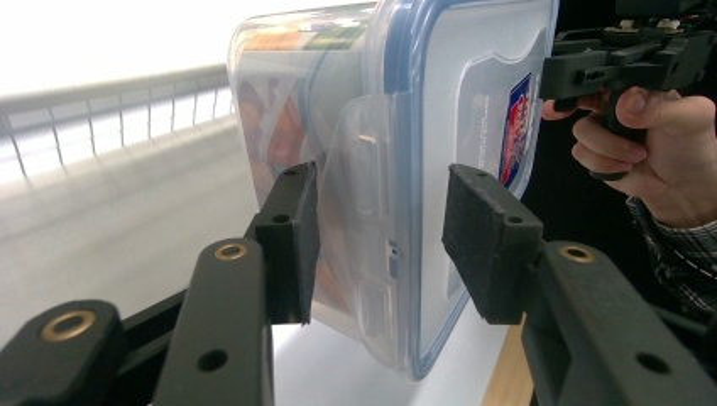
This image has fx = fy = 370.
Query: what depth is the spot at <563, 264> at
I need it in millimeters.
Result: 73 mm
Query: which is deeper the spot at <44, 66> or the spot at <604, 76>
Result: The spot at <44, 66>
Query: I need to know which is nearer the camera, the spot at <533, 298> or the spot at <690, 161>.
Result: The spot at <533, 298>
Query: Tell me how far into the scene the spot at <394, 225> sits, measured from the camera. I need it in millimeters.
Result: 118 mm
